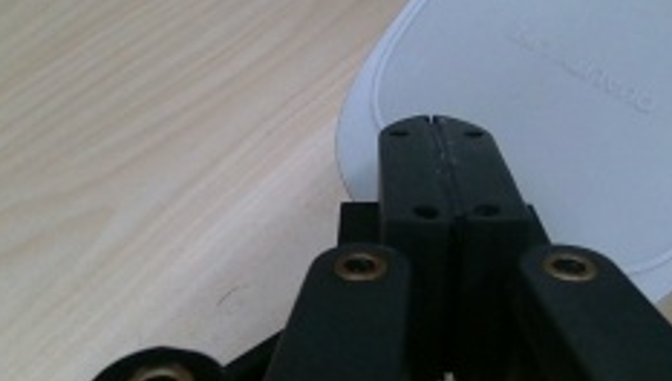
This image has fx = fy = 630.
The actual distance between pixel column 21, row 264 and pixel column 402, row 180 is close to 18.5cm.
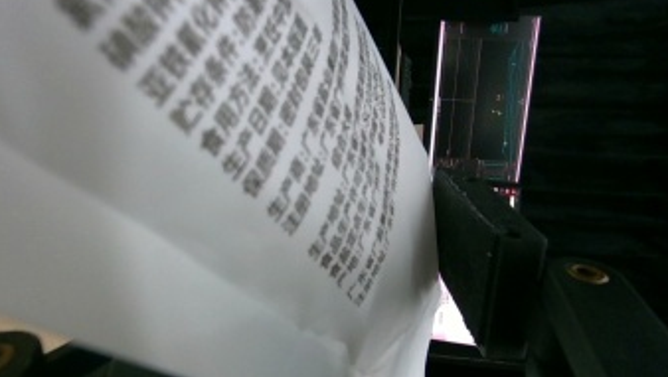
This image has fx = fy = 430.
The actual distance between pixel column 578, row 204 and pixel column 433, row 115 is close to 81.3cm.
